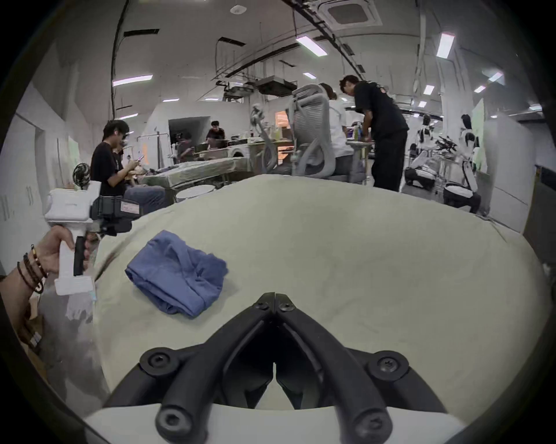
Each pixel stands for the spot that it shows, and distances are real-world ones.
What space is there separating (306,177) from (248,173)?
1.38 metres

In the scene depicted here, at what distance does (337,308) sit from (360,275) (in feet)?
0.31

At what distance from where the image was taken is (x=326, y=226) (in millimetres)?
466

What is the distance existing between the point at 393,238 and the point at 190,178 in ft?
5.74

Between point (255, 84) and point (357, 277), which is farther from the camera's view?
point (255, 84)

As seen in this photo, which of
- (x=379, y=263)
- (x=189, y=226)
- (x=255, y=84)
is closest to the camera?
(x=379, y=263)

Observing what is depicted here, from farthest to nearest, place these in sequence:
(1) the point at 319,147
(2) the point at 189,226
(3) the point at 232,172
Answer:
(3) the point at 232,172, (1) the point at 319,147, (2) the point at 189,226

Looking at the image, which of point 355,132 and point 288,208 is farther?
point 355,132

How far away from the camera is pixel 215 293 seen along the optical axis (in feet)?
0.83

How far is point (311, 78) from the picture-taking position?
5151 millimetres

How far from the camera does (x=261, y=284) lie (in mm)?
288

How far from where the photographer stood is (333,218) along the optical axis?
0.51 meters

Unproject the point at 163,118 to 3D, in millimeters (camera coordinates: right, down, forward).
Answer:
(-4339, -3945, 4441)

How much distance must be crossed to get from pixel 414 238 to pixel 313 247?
0.31m

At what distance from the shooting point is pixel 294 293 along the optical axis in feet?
0.87

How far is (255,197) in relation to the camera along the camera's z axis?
2.446ft

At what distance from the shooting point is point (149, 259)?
0.27 m

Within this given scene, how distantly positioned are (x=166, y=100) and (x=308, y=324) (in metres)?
7.70

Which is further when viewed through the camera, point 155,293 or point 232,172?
point 232,172

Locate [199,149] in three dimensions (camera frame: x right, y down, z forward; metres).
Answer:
(-1.762, -1.639, 3.225)

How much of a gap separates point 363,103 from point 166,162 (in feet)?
20.30

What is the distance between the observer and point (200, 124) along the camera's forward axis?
5.66 m

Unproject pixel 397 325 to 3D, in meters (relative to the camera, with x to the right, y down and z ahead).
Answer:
(0.181, 0.157, 0.175)
